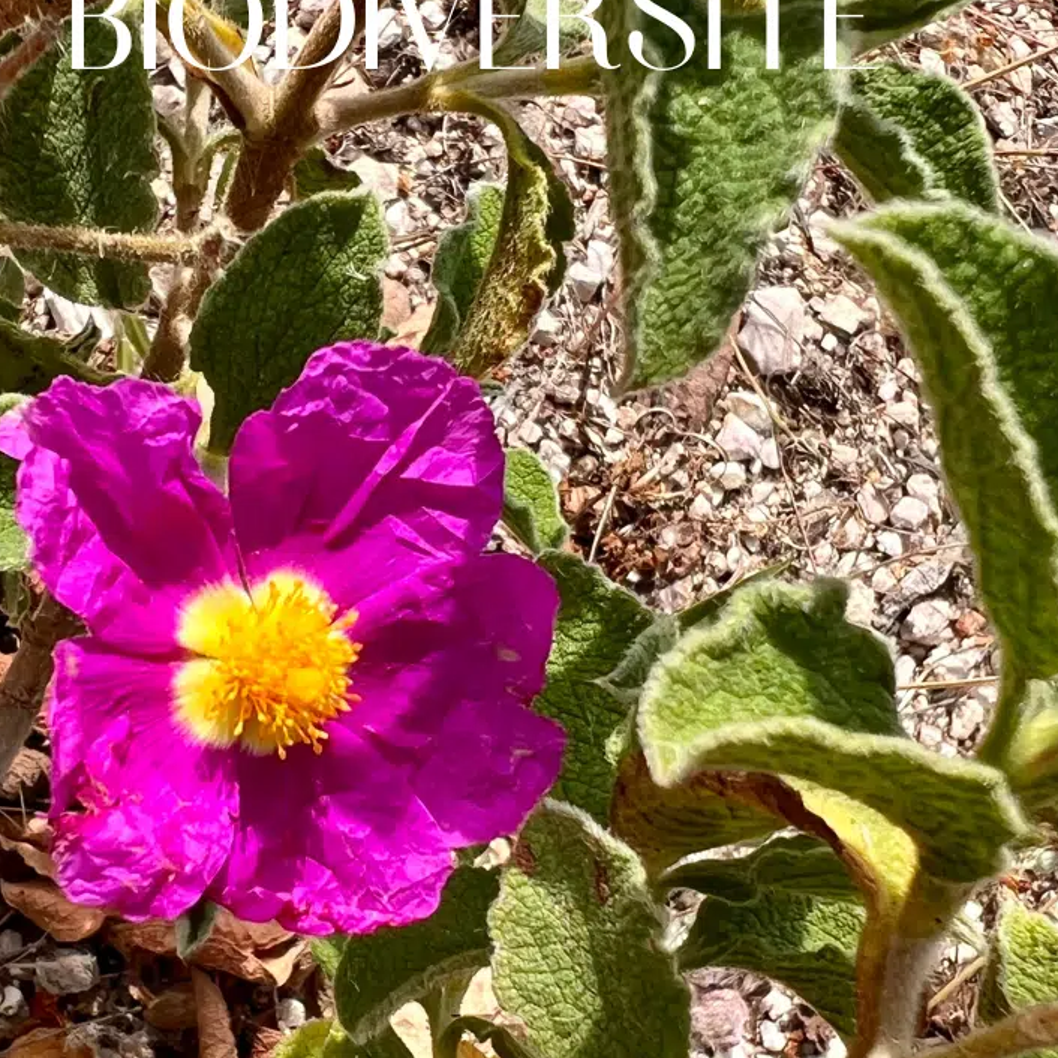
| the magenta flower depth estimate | 27.4 centimeters |
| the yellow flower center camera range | 27.3 centimeters |
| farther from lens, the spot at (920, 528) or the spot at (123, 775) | The spot at (920, 528) |
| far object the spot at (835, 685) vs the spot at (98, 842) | The spot at (98, 842) |
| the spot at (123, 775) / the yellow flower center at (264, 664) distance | 1.9 centimeters |
